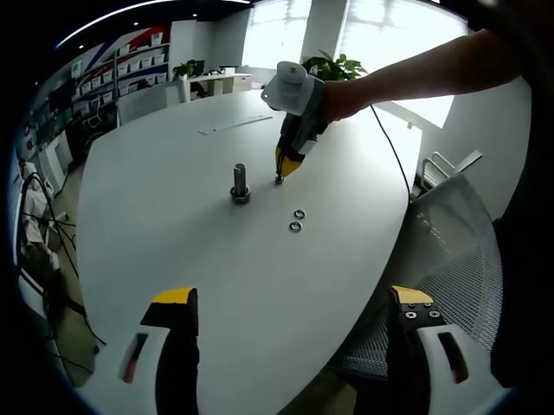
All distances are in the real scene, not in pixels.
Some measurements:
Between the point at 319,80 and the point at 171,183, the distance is 34 cm.
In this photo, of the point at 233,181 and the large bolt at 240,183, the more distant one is the point at 233,181.
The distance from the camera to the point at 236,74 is 270 cm.
